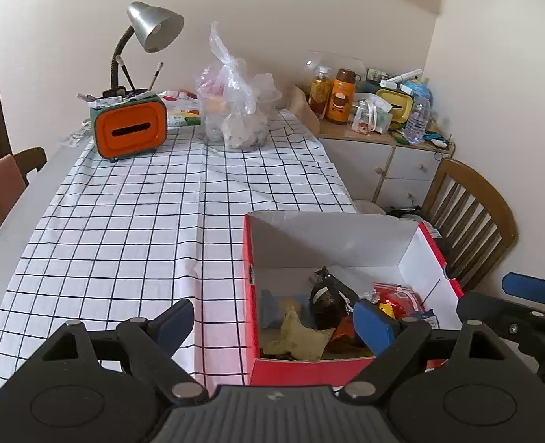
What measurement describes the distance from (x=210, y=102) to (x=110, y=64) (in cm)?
55.8

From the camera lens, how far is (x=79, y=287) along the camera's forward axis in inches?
15.03

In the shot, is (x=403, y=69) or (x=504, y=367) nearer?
(x=504, y=367)

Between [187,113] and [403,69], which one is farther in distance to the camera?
[403,69]

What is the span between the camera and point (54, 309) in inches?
13.48

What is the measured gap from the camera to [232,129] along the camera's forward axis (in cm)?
72.7

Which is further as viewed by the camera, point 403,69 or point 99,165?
point 403,69

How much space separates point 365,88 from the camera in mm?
1023

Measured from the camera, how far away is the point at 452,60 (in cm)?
91.2

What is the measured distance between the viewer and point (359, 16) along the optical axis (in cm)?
92.0

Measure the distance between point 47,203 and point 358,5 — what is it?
121.9 centimetres

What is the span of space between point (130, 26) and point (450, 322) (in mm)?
1044

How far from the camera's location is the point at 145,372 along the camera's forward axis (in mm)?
65

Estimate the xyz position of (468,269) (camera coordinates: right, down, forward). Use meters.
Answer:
(0.692, 0.164, 0.862)

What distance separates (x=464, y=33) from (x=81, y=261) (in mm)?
1415

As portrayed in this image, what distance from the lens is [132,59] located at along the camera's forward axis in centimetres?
88.2

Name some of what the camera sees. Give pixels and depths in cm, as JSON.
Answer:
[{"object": "holder", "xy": [130, 129], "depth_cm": 64.0}, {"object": "box", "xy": [350, 366], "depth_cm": 25.6}, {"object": "white tablecloth", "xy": [128, 222], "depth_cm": 51.0}]

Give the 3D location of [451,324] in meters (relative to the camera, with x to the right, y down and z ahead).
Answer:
(0.248, 0.140, 0.335)
